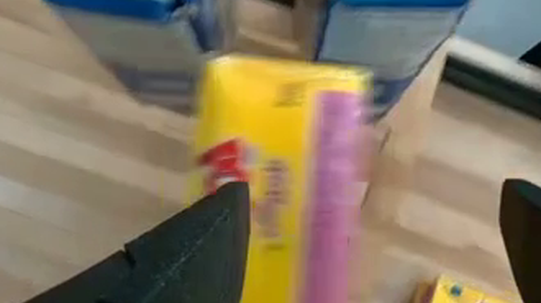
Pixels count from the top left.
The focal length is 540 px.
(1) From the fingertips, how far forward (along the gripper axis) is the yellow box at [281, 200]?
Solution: 0.010 meters.
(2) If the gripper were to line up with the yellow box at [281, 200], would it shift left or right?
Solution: Left.
